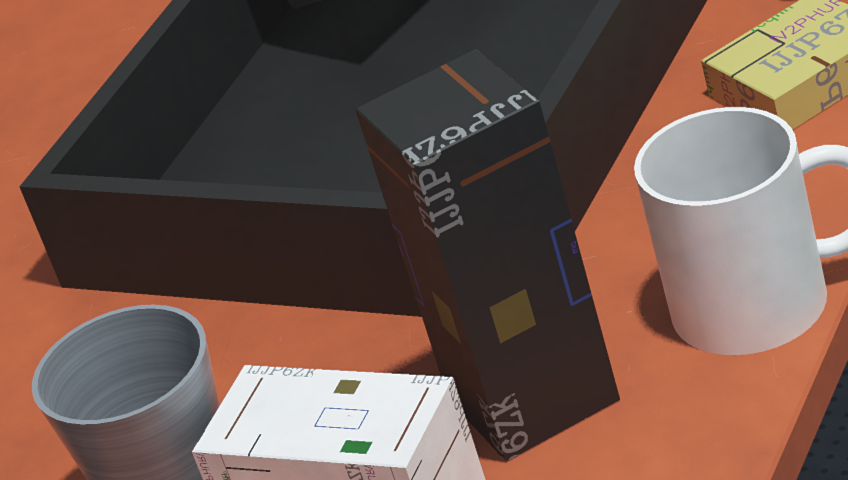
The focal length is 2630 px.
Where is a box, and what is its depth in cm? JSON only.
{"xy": [491, 250], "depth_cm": 125.9}
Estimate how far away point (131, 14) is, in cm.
179.0
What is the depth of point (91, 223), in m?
1.500
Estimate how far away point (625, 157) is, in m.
1.510
